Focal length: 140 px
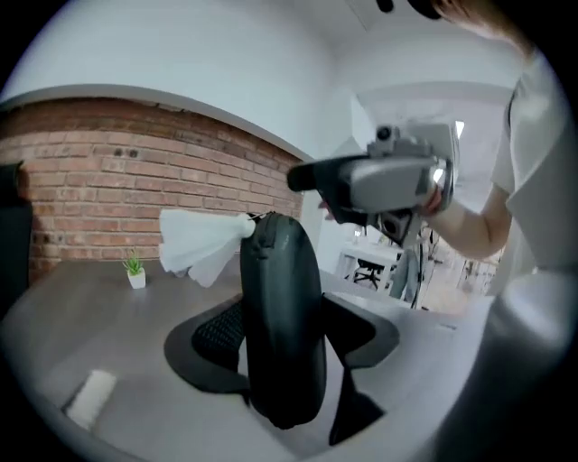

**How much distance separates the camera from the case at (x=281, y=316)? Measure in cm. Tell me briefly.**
Close to 8.5 centimetres.

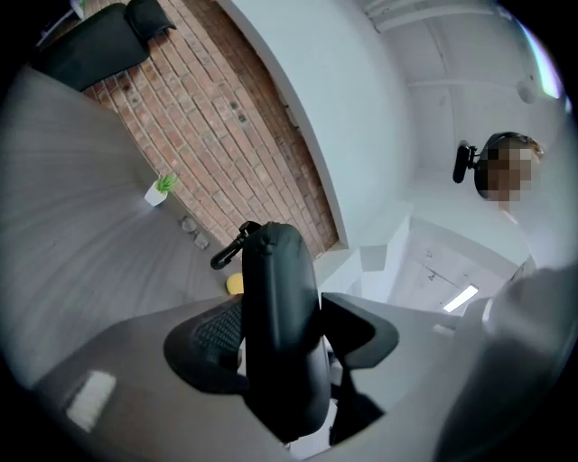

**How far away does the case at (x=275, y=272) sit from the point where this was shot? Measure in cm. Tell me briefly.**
Estimated at 9.5 centimetres.

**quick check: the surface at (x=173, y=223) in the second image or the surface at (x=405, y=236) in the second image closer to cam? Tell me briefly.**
The closer one is the surface at (x=173, y=223) in the second image.

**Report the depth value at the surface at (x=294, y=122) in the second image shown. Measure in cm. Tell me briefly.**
About 59.3 centimetres.

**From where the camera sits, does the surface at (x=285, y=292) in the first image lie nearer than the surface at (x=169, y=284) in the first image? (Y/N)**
Y

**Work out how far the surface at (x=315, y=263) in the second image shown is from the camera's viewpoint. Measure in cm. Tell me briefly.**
That's 107.0 centimetres.

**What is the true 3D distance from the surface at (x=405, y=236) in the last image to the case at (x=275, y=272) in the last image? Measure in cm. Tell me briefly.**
I'd say 161.4 centimetres.

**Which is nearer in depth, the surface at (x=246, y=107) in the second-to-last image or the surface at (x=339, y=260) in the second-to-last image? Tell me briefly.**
The surface at (x=246, y=107) in the second-to-last image is closer.

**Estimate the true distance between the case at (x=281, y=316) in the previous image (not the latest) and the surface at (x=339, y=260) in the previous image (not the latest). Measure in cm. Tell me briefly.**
Around 135.5 centimetres, point to point.

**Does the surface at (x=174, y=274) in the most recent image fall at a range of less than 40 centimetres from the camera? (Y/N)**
Y

